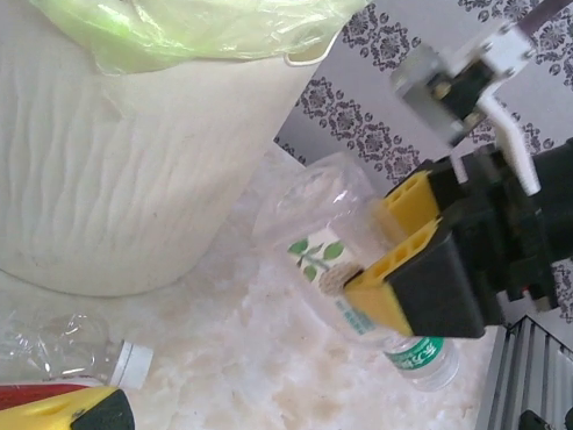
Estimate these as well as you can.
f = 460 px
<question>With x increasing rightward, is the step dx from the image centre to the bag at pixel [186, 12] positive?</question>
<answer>no</answer>
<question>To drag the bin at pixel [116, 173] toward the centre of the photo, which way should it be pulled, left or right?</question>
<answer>right</answer>
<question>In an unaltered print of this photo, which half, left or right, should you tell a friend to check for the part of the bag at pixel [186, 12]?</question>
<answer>left</answer>
